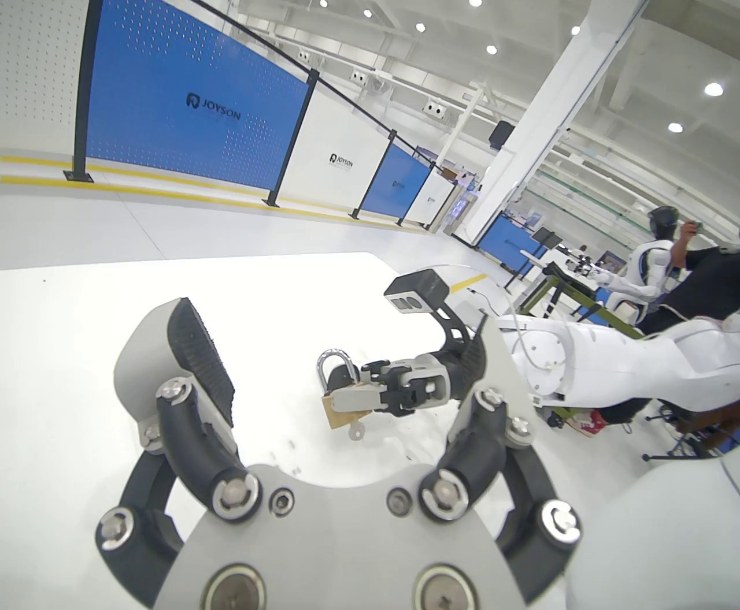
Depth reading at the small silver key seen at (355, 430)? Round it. 31 cm
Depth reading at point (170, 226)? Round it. 157 cm
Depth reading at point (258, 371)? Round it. 33 cm
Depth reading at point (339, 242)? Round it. 265 cm
